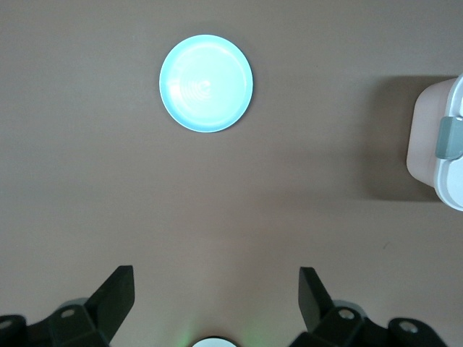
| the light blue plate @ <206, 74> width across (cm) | 18.5 |
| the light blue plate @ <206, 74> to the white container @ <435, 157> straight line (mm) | 438 |
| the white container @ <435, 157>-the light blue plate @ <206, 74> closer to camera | white container |
